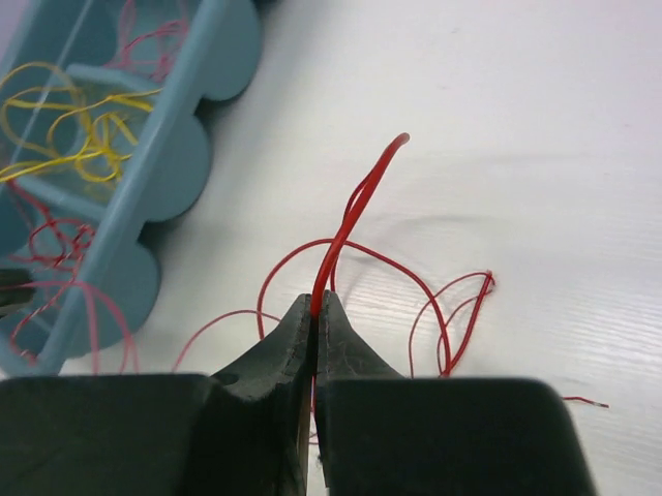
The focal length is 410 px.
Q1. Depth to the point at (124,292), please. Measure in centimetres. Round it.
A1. 33 cm

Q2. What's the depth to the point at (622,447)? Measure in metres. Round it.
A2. 0.21 m

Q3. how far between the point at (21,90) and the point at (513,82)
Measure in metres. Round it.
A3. 0.50 m

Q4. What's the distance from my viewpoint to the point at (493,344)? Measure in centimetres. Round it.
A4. 25 cm

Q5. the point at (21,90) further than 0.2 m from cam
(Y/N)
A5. Y

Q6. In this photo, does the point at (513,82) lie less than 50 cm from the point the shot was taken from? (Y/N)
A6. Y

